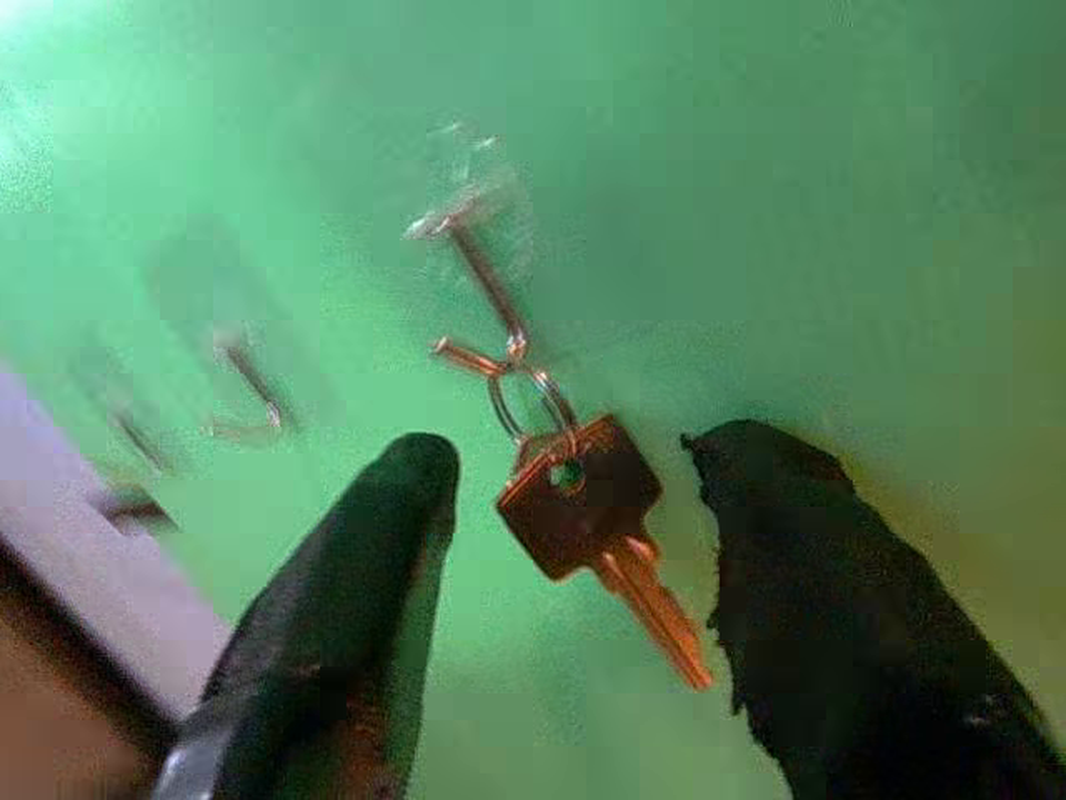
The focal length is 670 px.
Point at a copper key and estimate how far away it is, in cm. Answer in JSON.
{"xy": [583, 524], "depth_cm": 11.5}
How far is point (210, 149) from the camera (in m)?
0.12
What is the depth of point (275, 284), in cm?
13.3
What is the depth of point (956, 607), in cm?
6.7
